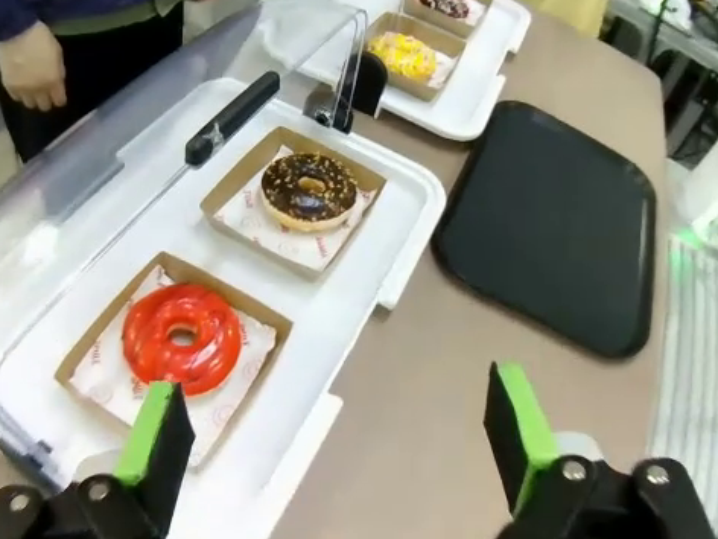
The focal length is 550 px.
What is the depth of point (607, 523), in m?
0.08
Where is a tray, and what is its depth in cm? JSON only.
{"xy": [239, 477], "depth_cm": 37.0}
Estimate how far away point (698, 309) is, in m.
0.68
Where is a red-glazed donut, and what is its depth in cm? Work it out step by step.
Pixel: (184, 306)
Endpoints: (125, 319), (238, 354)
Size in the image = √((238 - 125)² + (354 - 319)²) = 118 px
True size ≈ 9.2 cm
Distance from the camera = focal length · true size / size in the image = 550 · 9.2 / 118 = 42.9 cm
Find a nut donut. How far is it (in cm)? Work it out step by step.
Pixel: (311, 189)
Endpoints: (262, 193), (356, 193)
Size in the image = 356 - 262 = 94 px
True size ≈ 9.2 cm
Distance from the camera = focal length · true size / size in the image = 550 · 9.2 / 94 = 53.8 cm
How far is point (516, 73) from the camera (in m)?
0.78
